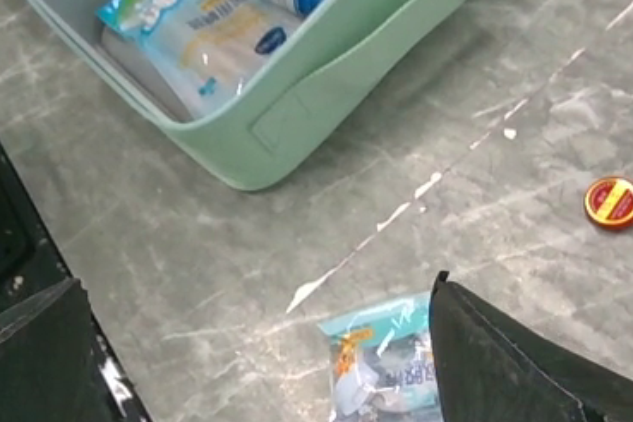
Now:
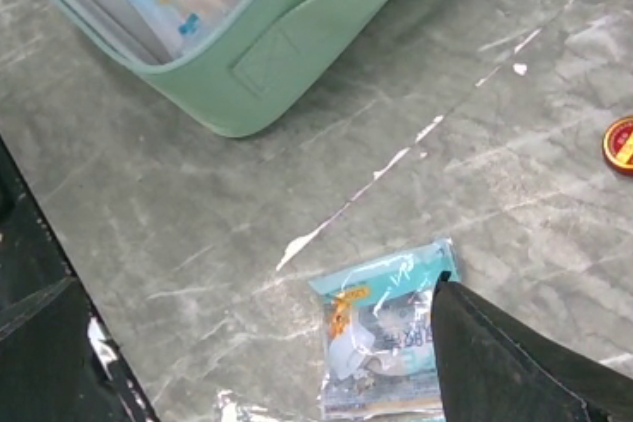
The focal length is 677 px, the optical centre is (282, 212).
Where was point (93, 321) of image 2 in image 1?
[109, 361]
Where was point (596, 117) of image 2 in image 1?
[578, 178]
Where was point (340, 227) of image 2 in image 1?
[346, 274]
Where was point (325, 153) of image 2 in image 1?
[332, 206]
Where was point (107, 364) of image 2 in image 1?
[121, 402]
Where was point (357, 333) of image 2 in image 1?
[362, 372]
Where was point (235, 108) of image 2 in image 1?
[251, 164]
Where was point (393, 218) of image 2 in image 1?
[395, 266]
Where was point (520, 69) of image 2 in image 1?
[510, 134]
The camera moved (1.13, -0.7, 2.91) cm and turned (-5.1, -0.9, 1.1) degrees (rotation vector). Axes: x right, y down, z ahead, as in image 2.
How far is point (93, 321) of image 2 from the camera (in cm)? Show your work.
In image 1: (109, 361)
Lens distortion: small
Corrected for the turn = (109, 361) rotated by (5.1, 0.9, -1.1) degrees = (125, 302)
Parallax in x = 125 - 93 = 32 px
Pixels from centre = 125 - 282 = -157 px
Depth = (focal length * move right - pixels from centre * move ahead) / parallax = (677 * 1.13 - (-157) * 2.91) / 32 = (765.01 - (-456.87)) / 32 = 1221.88 / 32 = 38.2 cm
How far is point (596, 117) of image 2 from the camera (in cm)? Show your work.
In image 1: (578, 178)
Lens distortion: small
Corrected for the turn = (578, 178) rotated by (5.1, 0.9, -1.1) degrees = (592, 111)
Parallax in y = 111 - 117 = -6 px, too small to triangulate
Estimated depth: about 30.3 cm
